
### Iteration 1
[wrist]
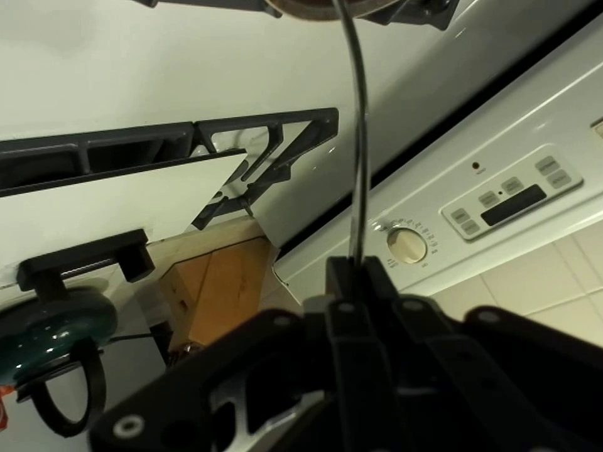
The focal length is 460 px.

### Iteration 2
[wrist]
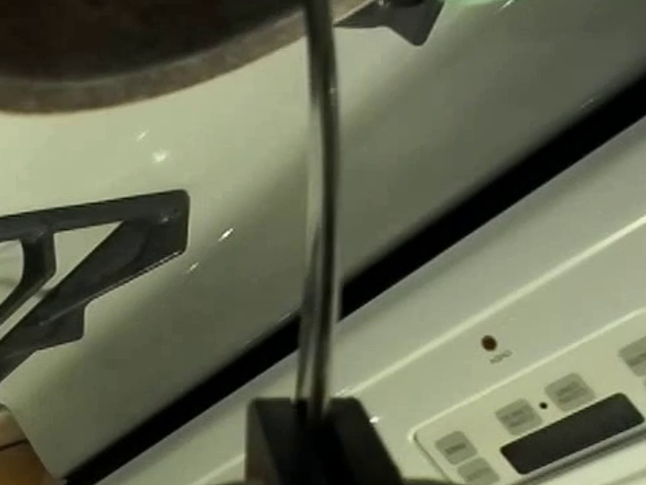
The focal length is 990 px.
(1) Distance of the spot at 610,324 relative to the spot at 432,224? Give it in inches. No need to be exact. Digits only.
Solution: 4
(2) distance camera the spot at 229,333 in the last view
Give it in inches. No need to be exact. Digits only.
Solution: 25
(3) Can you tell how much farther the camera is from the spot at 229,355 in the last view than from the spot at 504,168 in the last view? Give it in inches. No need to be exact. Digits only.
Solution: 5
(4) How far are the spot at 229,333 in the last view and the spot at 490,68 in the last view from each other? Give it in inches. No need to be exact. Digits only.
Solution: 9
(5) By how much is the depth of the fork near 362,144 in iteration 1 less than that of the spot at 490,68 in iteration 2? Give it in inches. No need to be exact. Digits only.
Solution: 13
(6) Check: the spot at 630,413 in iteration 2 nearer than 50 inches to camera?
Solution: Yes
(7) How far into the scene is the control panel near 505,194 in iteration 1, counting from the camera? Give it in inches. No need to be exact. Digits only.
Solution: 21
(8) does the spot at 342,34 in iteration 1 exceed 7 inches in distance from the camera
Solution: Yes
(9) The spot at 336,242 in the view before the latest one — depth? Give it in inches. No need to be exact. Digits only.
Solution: 28
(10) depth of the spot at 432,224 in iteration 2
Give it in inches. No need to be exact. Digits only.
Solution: 21
